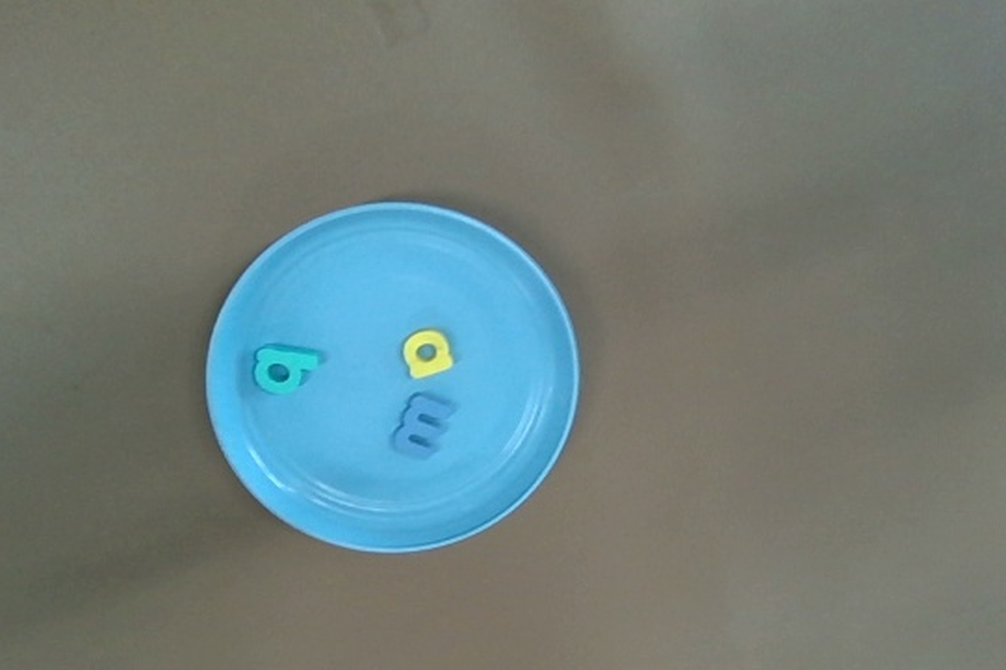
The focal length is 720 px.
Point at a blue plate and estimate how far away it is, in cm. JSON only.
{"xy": [396, 359], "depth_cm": 40.2}
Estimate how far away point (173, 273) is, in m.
0.37
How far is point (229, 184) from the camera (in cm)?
35.5
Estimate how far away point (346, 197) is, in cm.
36.8
